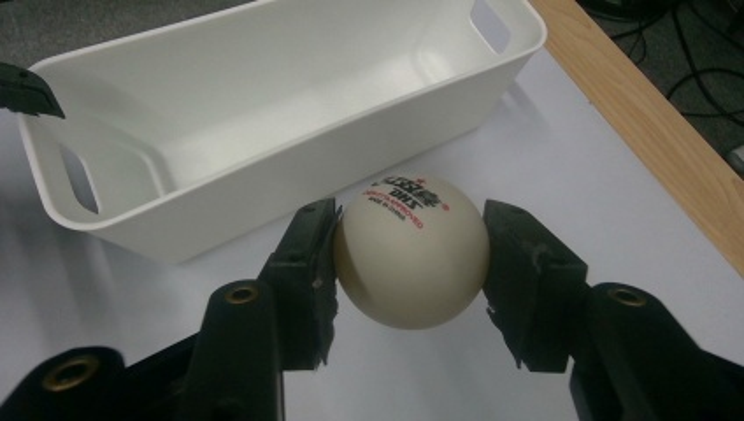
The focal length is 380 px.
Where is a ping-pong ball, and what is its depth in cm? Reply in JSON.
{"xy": [413, 255], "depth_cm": 8.3}
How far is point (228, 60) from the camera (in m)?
0.238
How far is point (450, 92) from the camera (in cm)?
21.6
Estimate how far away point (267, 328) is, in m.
0.061
